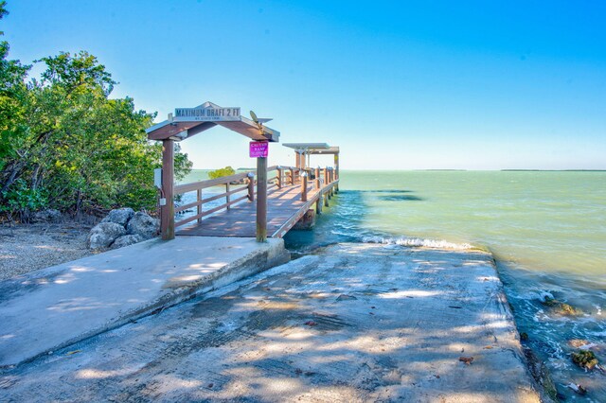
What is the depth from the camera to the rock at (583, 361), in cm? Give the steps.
Edge pixels: (571, 360), (597, 360)
Physical size across the view ≈ 30.1 cm
Size in pixels = 597 − 571 = 26 px
Focal length ≈ 360 px
Distance from the camera = focal length × physical size ÷ size in pixels = 360 × 30.1 ÷ 26 = 416.8 cm
